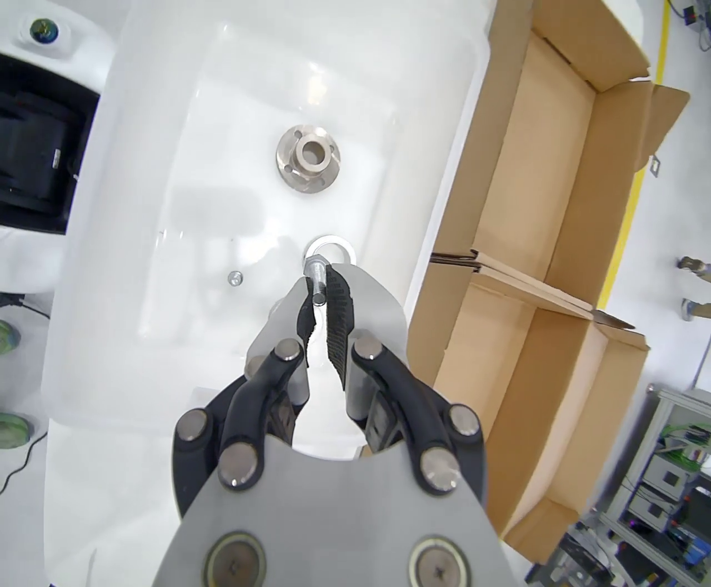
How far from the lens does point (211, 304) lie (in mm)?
230

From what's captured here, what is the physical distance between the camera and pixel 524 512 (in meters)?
0.355

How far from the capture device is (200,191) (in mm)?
213

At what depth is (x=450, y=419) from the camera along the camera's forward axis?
7.0 cm

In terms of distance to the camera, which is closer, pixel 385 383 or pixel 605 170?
pixel 385 383

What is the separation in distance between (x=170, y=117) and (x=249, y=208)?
8.7cm

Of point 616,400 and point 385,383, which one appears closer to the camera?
point 385,383

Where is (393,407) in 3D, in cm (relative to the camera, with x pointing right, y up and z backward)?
(1.3, -3.5, -7.3)

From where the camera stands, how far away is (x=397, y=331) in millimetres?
101

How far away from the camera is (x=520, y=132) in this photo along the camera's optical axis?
0.986 feet

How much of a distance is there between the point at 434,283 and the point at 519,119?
0.228 metres

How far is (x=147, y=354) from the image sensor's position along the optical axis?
0.725 ft

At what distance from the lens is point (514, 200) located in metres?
0.312

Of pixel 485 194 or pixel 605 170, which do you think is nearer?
pixel 485 194

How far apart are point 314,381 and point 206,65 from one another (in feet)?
0.954

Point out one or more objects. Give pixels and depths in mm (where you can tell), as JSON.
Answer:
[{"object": "round flanged hub", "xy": [309, 156], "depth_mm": 220}, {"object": "bolt", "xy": [316, 272]}, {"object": "flat washer", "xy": [333, 249], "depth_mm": 255}]

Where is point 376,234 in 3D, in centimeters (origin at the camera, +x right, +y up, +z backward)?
(3.0, 4.8, -26.9)

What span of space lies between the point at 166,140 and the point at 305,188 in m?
0.110
